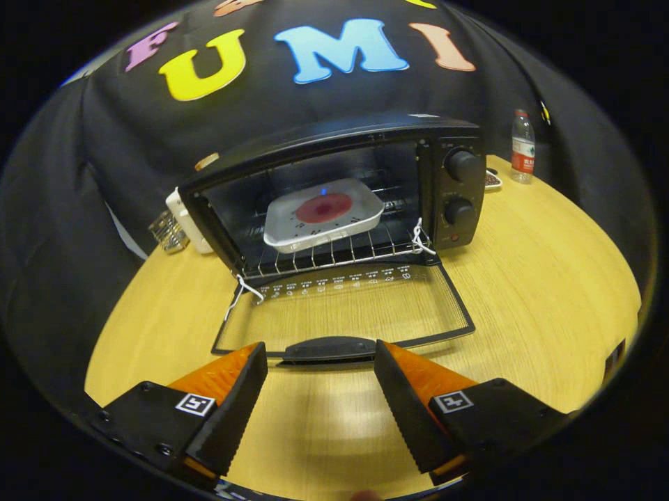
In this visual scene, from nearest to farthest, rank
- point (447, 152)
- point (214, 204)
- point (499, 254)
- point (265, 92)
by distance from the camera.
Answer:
point (447, 152), point (214, 204), point (499, 254), point (265, 92)

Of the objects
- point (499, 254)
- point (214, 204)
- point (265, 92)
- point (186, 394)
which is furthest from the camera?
point (265, 92)

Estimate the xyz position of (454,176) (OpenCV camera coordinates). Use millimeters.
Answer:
(119, -84, 187)

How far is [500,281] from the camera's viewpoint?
222mm

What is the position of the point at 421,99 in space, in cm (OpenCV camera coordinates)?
(27.5, -53.3, 49.3)

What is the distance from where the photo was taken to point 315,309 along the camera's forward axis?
0.240 metres

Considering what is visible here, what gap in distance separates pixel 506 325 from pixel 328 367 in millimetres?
196

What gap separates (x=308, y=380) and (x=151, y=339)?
0.247 m

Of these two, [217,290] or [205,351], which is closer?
[205,351]

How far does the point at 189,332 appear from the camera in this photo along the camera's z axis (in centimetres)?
22.9

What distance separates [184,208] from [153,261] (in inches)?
8.52

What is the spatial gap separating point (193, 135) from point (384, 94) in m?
0.598

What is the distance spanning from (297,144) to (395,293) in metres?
0.201

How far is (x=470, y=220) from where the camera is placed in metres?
0.211

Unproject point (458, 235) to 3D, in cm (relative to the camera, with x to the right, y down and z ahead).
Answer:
(15.0, -2.1, 24.3)

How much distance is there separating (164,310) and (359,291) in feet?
0.981

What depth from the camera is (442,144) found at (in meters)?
0.171

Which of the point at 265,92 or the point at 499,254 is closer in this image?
the point at 499,254

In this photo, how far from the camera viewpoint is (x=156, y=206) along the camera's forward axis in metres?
0.625

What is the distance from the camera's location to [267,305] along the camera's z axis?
253mm

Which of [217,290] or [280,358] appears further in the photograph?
[217,290]

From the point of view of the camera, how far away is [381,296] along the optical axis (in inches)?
9.53

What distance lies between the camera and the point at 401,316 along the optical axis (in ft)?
0.711
